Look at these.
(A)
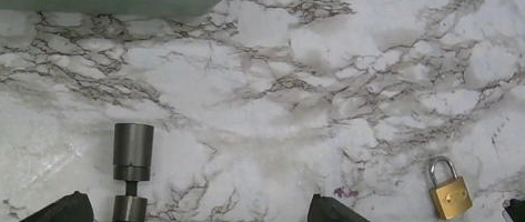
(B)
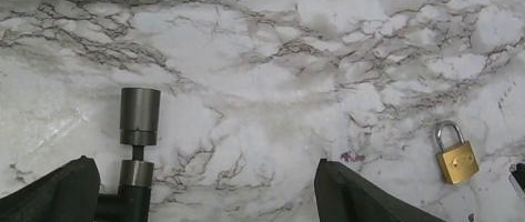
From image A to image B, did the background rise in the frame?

yes

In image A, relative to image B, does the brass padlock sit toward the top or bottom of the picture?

bottom

